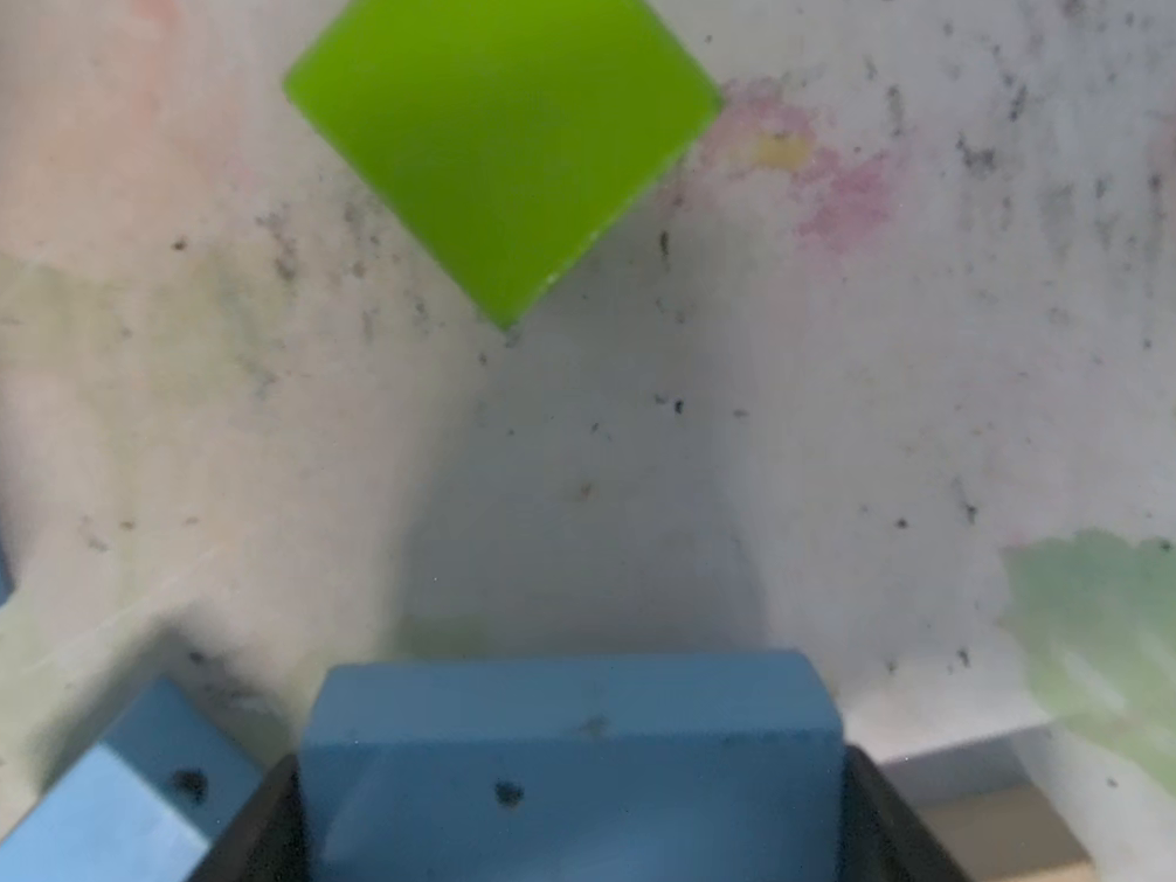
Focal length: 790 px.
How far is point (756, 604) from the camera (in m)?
0.112
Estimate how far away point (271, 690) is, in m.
0.114
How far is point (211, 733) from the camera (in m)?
0.112
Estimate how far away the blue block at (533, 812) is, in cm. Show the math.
Real span ≈ 5.9 cm
Edge pixels: (305, 820), (839, 803)
Apparent span = sqrt((839 - 305)^2 + (820 - 803)^2) = 534 px
Distance from the camera = focal length * real span / apparent span = 790 * 5.9 / 534 = 8.7 cm
